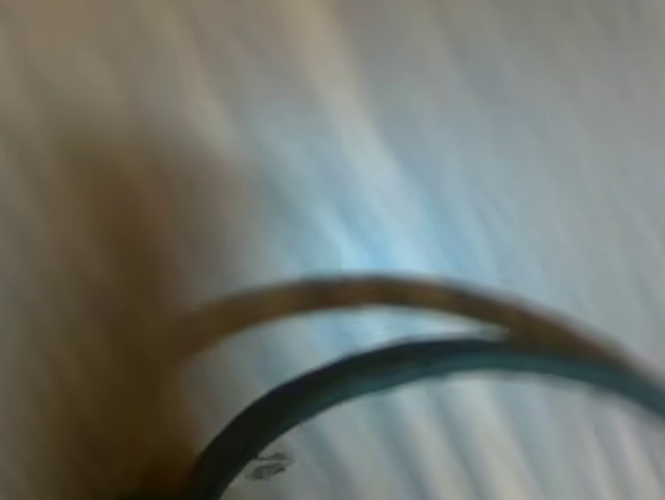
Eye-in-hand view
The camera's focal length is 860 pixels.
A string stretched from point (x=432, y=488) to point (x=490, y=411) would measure 0.012 m.
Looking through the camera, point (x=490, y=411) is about 0.107 m away.
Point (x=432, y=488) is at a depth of 0.107 m.
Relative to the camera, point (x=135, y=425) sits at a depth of 0.092 m.
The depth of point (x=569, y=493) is 0.113 m.
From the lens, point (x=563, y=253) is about 0.104 m away.
